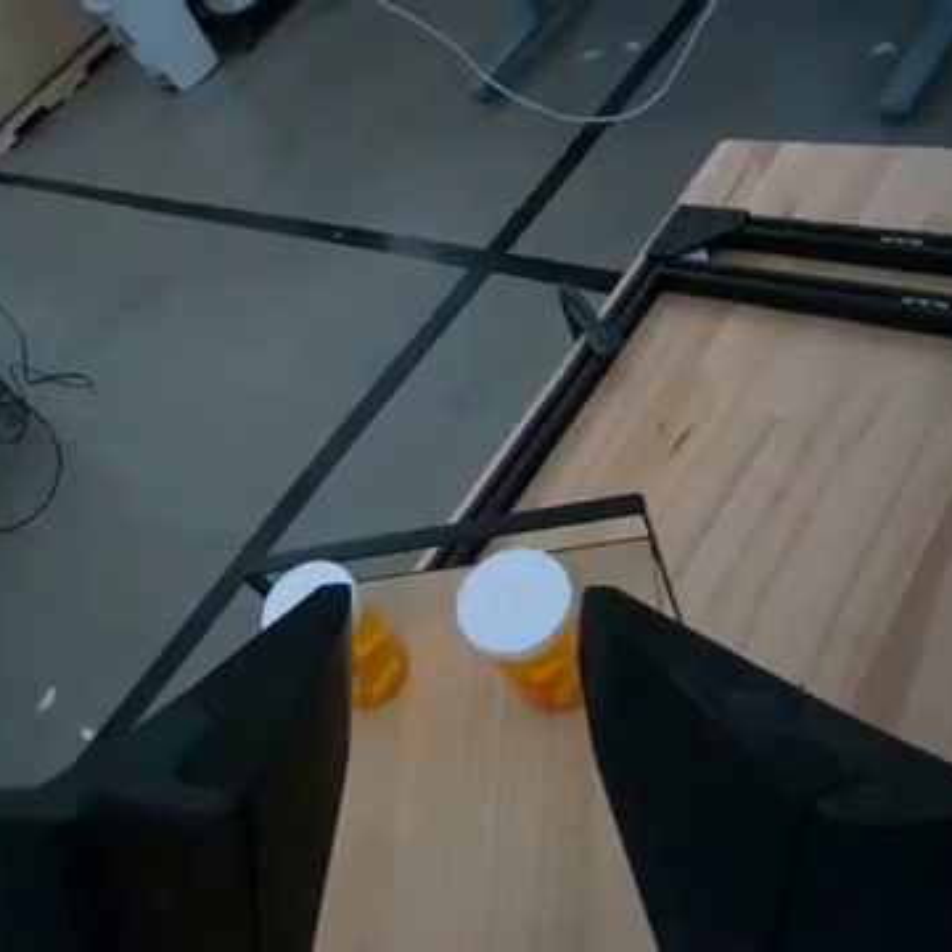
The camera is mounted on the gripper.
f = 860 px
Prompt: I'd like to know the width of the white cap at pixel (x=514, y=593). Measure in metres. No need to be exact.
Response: 0.05 metres

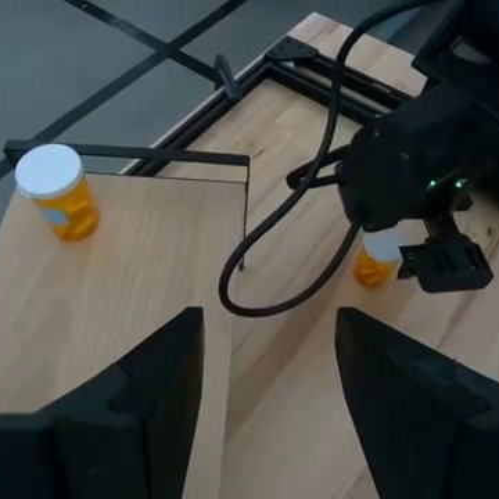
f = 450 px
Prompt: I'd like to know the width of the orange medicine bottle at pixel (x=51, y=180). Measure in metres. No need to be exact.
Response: 0.04 metres

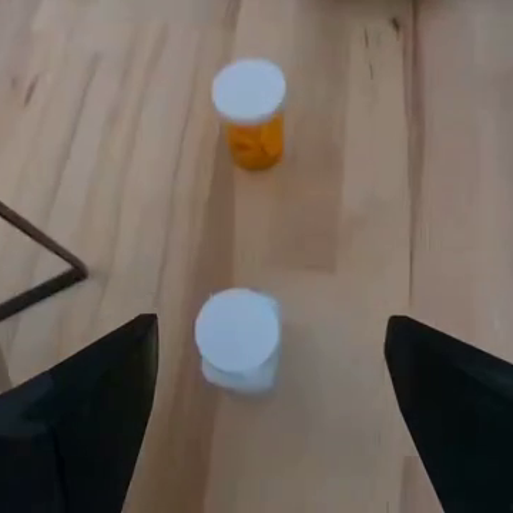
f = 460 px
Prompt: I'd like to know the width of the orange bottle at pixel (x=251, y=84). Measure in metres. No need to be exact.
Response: 0.04 metres

